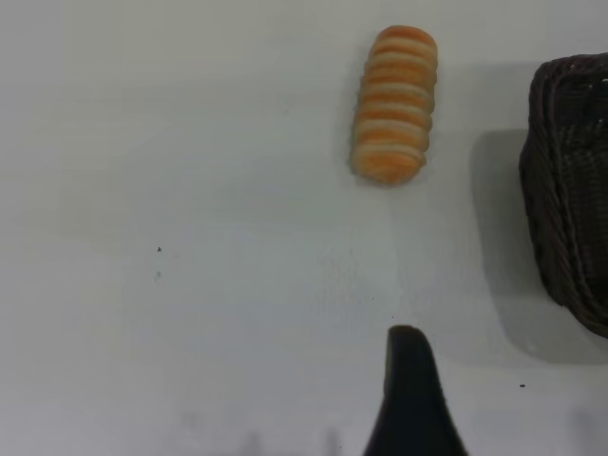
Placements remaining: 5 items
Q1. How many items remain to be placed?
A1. There are 5 items remaining to be placed.

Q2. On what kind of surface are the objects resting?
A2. The objects are resting on a plain, whitish flat surface.

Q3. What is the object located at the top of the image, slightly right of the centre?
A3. It is a loaf of bread, which may be a toy.

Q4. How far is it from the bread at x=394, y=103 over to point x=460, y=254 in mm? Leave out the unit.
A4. 135

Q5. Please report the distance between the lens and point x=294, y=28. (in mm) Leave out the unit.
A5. 546

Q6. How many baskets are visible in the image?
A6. There is one basket visible.

